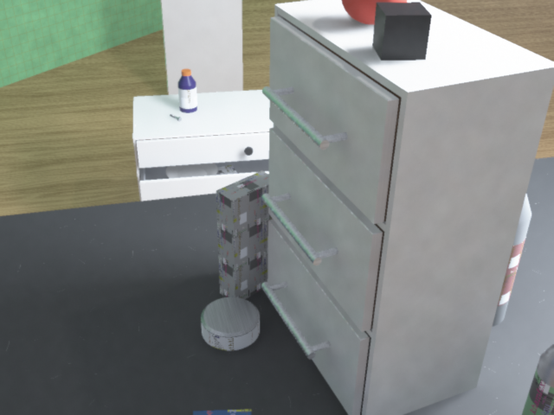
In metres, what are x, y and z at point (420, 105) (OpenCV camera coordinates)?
(0.130, -0.093, 0.605)

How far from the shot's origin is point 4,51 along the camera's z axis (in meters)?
3.430

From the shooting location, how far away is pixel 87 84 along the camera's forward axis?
353.3 centimetres

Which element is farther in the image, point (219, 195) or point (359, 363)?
point (219, 195)

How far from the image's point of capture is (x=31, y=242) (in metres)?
1.162

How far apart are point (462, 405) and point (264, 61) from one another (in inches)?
125.89

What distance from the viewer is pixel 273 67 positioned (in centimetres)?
83.3

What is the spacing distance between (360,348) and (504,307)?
12.75 inches

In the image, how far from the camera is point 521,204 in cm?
73.8

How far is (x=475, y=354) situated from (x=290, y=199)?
31.2cm

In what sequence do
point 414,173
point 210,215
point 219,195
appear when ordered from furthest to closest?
point 210,215 → point 219,195 → point 414,173

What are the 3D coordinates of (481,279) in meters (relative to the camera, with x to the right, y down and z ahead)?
(0.240, 0.085, 0.779)

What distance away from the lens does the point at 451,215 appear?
0.700m

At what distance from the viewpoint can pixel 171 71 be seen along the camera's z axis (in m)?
3.240

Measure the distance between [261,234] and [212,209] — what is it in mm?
276

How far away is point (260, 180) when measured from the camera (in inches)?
38.44

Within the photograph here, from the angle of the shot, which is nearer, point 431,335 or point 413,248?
point 413,248

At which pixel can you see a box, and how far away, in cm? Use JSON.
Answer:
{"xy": [242, 236], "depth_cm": 97.5}
